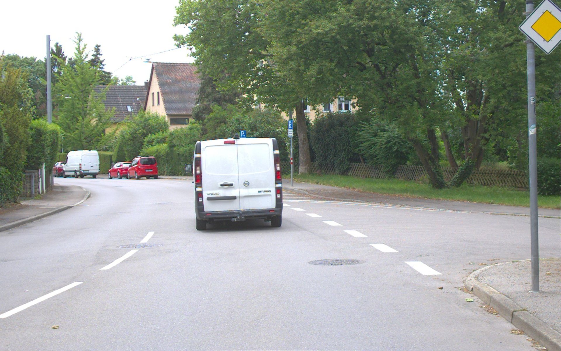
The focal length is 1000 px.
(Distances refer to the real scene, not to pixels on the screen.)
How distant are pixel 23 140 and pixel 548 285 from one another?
24.4 meters

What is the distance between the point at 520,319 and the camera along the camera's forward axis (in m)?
9.19

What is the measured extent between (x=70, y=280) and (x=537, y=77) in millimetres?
25345

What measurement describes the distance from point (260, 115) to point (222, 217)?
45.9 meters

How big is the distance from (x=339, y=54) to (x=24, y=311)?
1048 inches

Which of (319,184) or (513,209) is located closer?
(513,209)

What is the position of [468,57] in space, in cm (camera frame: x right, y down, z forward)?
(814, -486, 4296)

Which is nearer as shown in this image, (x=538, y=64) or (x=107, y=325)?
(x=107, y=325)

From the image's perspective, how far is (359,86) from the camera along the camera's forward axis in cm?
3626

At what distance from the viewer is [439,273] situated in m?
13.3

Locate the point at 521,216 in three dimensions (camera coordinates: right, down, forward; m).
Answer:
(6.94, 1.25, 28.62)

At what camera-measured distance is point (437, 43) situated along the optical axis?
120 feet

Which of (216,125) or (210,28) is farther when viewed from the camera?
(216,125)

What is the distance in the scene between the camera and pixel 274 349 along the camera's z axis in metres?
8.15

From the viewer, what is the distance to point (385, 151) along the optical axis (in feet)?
163

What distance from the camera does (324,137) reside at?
55337 mm

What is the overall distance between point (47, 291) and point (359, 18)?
24.0 metres

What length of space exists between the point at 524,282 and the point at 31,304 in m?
5.50

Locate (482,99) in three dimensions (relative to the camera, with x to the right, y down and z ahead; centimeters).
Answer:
(893, -313, 4376)

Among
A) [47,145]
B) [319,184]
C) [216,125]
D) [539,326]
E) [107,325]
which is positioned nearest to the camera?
[539,326]

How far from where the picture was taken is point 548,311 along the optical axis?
30.9 feet

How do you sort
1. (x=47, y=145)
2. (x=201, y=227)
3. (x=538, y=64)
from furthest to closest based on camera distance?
(x=47, y=145) → (x=538, y=64) → (x=201, y=227)

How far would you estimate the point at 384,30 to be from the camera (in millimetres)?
34817
